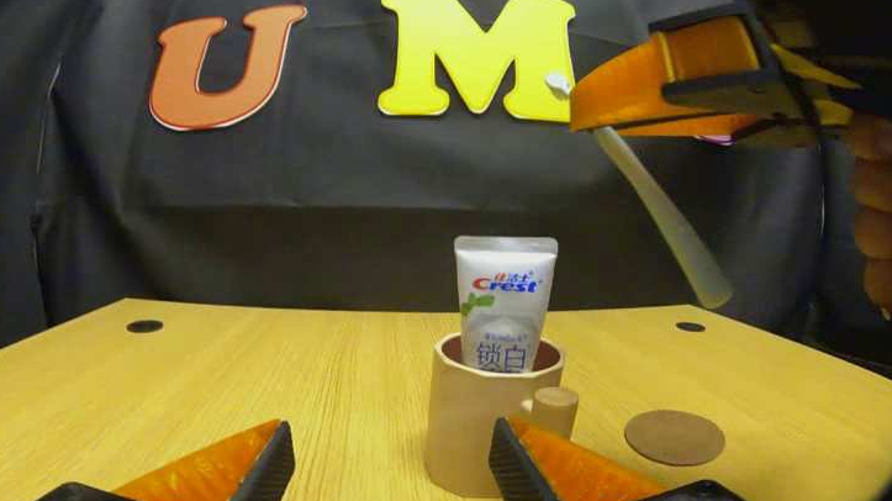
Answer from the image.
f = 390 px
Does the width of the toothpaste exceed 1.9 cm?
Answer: yep
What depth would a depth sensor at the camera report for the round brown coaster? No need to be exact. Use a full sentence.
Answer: Relative to the camera, the round brown coaster sits at a depth of 23 cm.
